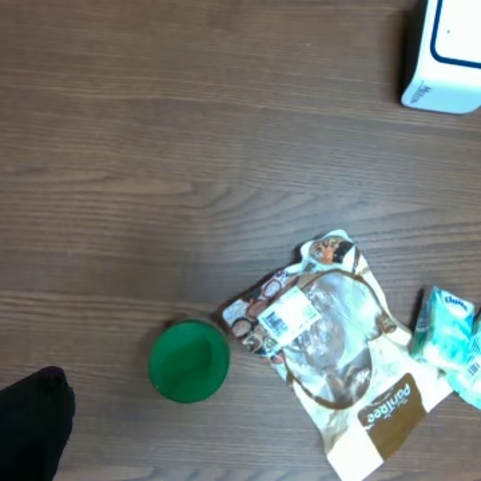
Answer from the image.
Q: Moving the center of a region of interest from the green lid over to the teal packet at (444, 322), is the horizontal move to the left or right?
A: right
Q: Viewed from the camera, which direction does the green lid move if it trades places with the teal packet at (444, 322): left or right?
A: right
